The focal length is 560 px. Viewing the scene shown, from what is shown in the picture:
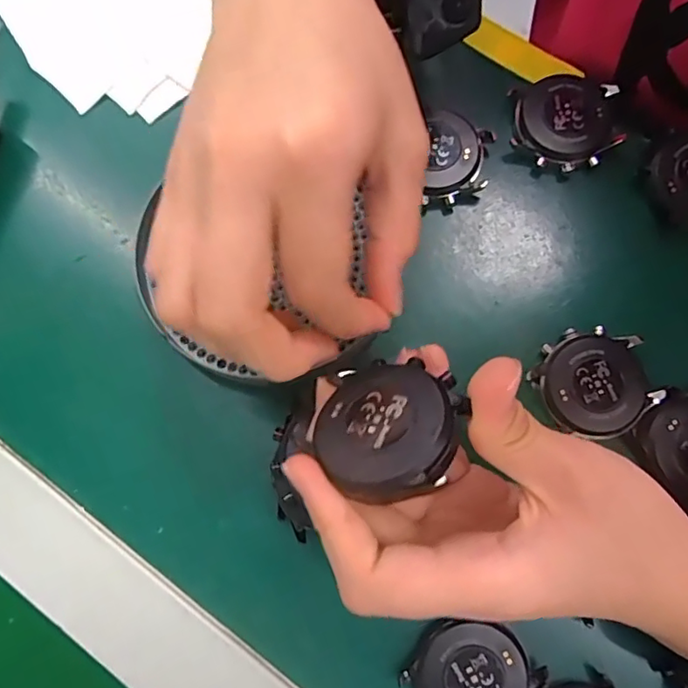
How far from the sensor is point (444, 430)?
0.158m

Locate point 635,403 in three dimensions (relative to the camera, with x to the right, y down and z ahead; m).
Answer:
(0.124, 0.026, 0.230)

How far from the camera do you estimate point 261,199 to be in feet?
0.493

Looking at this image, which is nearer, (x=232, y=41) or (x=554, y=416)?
(x=232, y=41)

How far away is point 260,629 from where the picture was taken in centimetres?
22.4

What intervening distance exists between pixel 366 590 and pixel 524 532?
0.159 feet

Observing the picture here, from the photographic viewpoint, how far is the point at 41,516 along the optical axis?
23.9 cm

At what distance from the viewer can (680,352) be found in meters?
0.261

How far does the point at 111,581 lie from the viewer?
231mm

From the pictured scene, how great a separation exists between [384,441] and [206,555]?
0.119m

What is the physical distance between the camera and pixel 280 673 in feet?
0.715

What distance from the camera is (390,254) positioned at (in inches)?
7.52

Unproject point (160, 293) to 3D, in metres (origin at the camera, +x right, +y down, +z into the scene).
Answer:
(-0.054, -0.015, 0.169)

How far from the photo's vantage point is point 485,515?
185mm

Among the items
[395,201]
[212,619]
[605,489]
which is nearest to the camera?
[605,489]

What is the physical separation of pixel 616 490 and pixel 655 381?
0.406 ft

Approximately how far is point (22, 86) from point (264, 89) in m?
0.201

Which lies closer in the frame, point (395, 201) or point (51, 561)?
point (395, 201)

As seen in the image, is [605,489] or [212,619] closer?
[605,489]

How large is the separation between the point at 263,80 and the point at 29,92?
0.643ft

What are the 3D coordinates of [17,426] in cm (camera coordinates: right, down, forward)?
(-14.4, 3.7, 25.2)

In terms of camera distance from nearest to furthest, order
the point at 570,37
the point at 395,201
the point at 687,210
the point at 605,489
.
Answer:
the point at 605,489
the point at 395,201
the point at 687,210
the point at 570,37

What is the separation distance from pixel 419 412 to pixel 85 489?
0.531 ft
